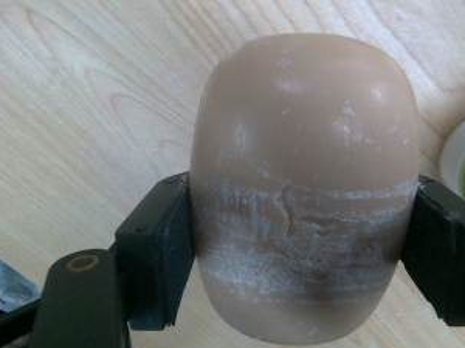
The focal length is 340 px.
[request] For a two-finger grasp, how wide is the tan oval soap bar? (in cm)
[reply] Probably around 5.7 cm.
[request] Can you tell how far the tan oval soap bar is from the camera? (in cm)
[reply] I'd say 7.4 cm.
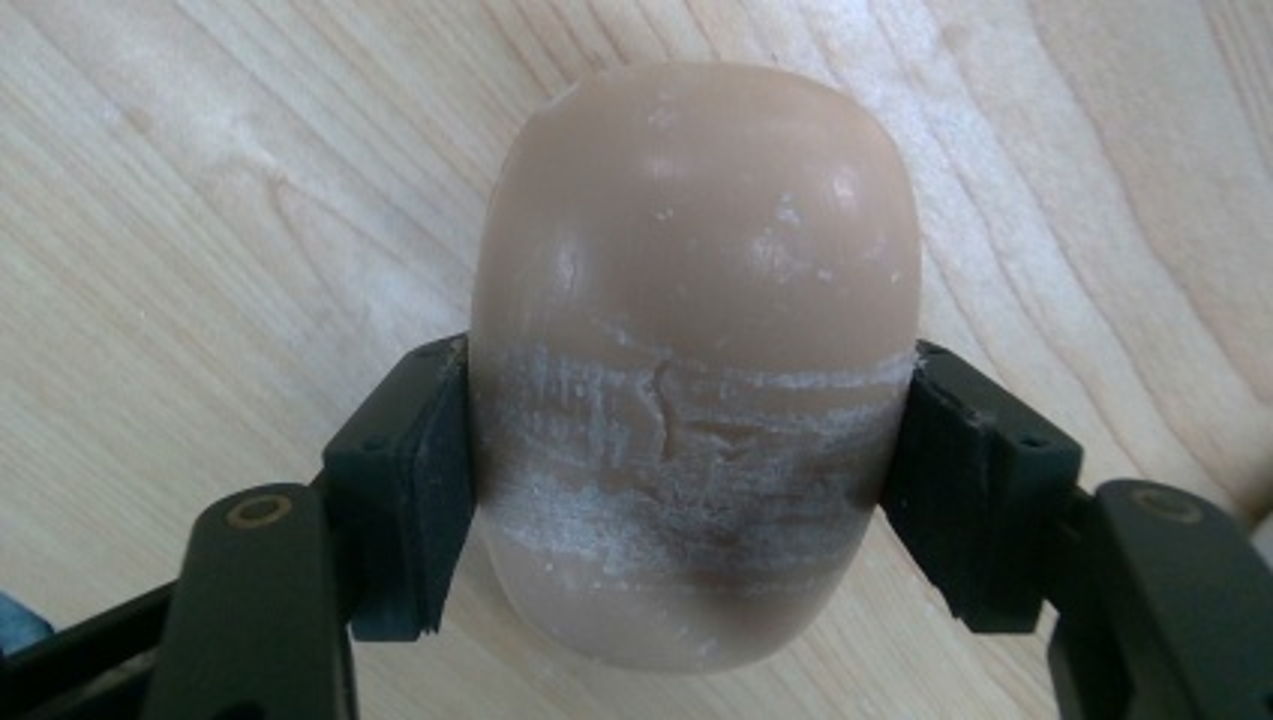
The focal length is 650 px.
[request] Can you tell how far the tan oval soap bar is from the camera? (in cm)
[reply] I'd say 7.1 cm.
